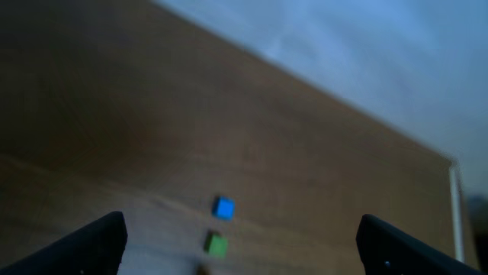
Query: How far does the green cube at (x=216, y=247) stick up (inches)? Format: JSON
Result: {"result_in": 1.1}
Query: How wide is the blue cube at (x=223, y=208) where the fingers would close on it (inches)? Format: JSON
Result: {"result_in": 1.3}
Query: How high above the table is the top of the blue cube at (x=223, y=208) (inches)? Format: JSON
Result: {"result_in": 1.0}
